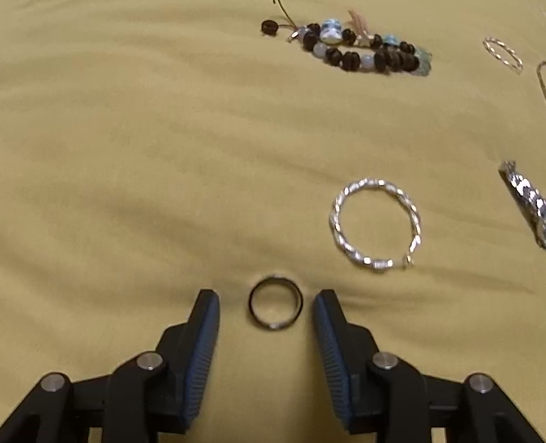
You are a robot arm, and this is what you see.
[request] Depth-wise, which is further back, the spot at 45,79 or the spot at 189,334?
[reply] The spot at 45,79.
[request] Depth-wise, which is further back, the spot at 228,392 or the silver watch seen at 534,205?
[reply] The silver watch seen at 534,205.
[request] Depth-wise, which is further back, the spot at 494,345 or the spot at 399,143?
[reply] The spot at 399,143.
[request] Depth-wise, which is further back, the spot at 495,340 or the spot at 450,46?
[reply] The spot at 450,46.
